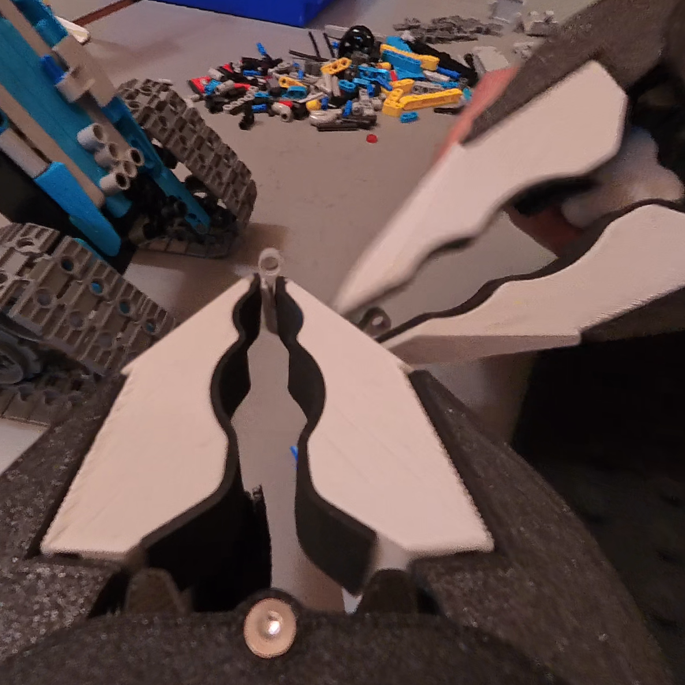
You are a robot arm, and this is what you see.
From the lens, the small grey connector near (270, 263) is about 0.140 m away.
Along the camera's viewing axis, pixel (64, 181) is 0.147 m out.
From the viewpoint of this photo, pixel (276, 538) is 0.177 m away.
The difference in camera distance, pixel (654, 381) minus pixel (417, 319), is 0.077 m.
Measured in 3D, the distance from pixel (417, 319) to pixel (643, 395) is 0.126 m.
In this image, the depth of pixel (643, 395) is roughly 0.215 m.
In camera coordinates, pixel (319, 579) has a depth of 0.172 m.
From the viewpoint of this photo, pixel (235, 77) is 0.385 m away.
